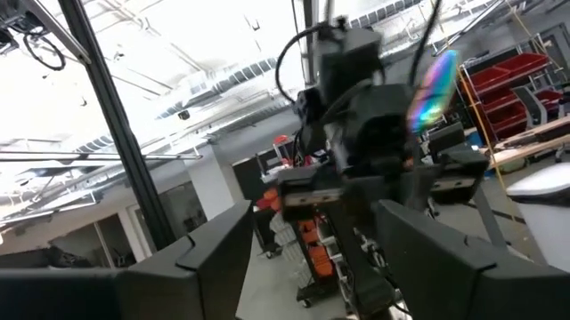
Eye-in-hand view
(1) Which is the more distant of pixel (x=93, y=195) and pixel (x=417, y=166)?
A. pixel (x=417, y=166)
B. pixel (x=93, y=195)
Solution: B. pixel (x=93, y=195)
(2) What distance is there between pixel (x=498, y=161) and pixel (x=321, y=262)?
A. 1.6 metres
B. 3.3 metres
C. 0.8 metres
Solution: A. 1.6 metres
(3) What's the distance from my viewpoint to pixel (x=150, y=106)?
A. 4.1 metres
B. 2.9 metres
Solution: A. 4.1 metres
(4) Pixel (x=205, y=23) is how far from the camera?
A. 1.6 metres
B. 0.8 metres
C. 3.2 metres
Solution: C. 3.2 metres
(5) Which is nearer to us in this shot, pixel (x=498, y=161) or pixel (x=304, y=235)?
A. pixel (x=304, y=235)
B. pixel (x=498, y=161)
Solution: B. pixel (x=498, y=161)
